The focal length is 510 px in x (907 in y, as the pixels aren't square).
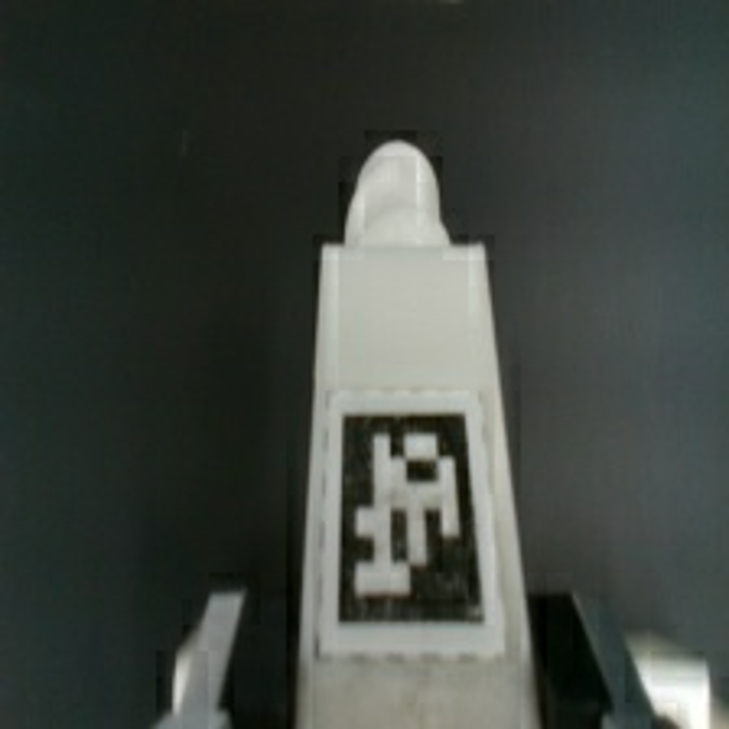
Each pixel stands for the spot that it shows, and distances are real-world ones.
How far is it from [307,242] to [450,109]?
64 mm

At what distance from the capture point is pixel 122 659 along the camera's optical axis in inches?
7.03

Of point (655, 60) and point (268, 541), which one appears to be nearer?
point (268, 541)

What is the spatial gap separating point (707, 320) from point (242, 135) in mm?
187

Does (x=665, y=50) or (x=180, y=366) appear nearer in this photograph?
(x=180, y=366)

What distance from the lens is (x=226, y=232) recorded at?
19.4 cm

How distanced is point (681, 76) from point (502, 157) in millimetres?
80

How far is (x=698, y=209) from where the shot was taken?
0.684 ft

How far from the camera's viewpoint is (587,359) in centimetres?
19.9

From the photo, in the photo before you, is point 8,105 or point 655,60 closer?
point 8,105

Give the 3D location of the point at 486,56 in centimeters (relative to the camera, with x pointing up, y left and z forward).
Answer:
(6.8, -4.7, 20.7)

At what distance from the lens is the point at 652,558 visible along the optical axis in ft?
0.64

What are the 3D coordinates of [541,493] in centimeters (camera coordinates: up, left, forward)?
(-2.8, -6.5, 19.4)

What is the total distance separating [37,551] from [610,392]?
0.21m

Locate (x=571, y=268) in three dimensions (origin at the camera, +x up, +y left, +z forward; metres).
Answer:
(0.020, -0.079, 0.202)

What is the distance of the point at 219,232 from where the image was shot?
194 mm

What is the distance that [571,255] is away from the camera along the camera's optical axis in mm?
202

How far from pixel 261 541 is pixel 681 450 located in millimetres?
161

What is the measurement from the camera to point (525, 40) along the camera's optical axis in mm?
209

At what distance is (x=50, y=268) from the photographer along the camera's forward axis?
188 millimetres

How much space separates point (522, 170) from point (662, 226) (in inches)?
2.28
